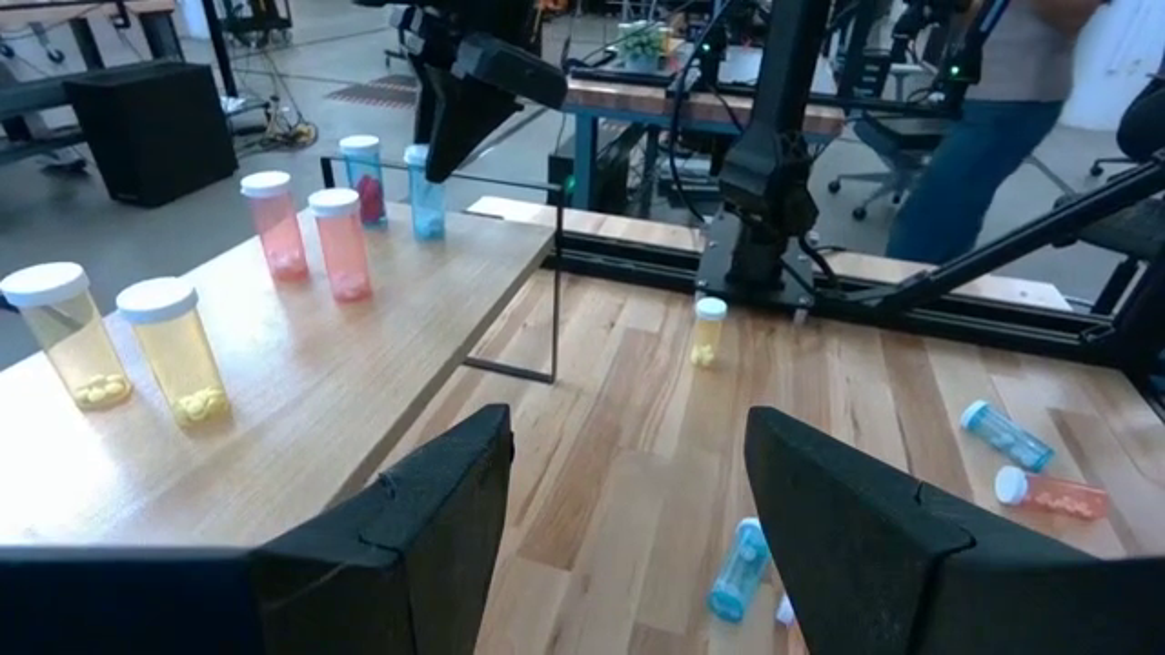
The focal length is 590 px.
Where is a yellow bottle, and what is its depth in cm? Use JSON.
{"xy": [159, 301], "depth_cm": 22.8}
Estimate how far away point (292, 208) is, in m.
0.349
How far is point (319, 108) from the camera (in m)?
4.176
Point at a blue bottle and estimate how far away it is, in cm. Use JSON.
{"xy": [985, 421], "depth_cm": 47.8}
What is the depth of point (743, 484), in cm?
43.2
